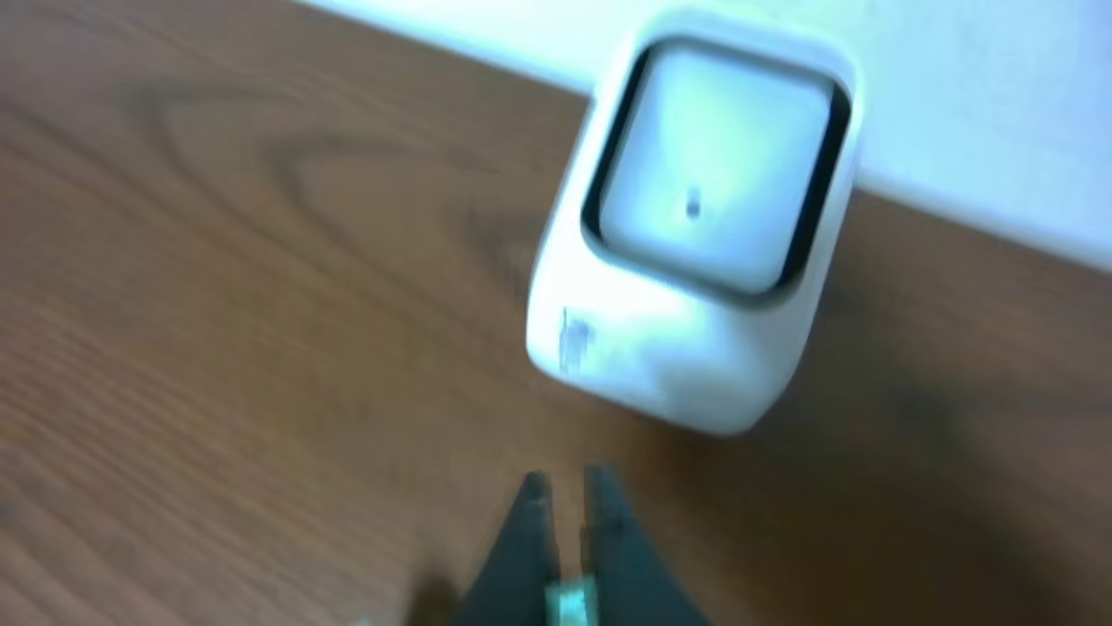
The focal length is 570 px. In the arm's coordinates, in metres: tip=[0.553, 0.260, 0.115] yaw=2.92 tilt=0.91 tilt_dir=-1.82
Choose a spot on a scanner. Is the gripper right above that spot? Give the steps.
Scanner: pixel (704, 228)
Going straight down, the gripper lands at: (540, 563)
Error right in the image ≈ 0.047 m
Error up in the image ≈ 0.090 m
Image right, in the arm's axes = (cos(yaw), sin(yaw)) = (cos(2.92), sin(2.92)) = (-0.976, 0.220)
Image up, in the arm's axes = (-sin(yaw), cos(yaw)) = (-0.220, -0.976)
Move = error right × image right + error up × image up = 0.047 × (-0.976, 0.220) + 0.090 × (-0.220, -0.976) = (-0.066, -0.077) m
Goal = tip + move = (0.553, 0.260) + (-0.066, -0.077) = (0.487, 0.183) m
Distance to move = √((-0.066)² + (-0.077)²) = 0.101 m
Lined up (within 0.02 m)? 0.101 ≥ 0.02, so no
